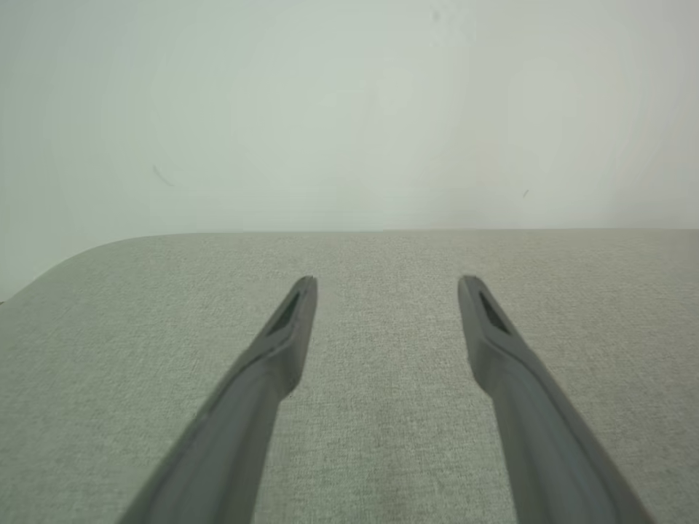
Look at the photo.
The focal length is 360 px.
please estimate depth for the surface at 494,233
Measure in mm.
Answer: 405
the surface at 154,104 further than 1100 millimetres from cam
Reply YES or NO.
Answer: NO
Depth reading at the surface at 88,217? Measure in mm.
Answer: 560
the depth at the surface at 307,476? Measure in mm.
Answer: 170
Give the 3D distance separating the surface at 88,217 and the surface at 494,233. Measure in mm.
Answer: 587
How far is the surface at 539,65 from where the picture was taken? Measure in mm.
Answer: 468
Estimate depth: the surface at 634,43. Measure in mm.
Answer: 452
Could you tell me how far apart the surface at 307,476 and the surface at 634,43 really are? Measure in mm.
Answer: 660
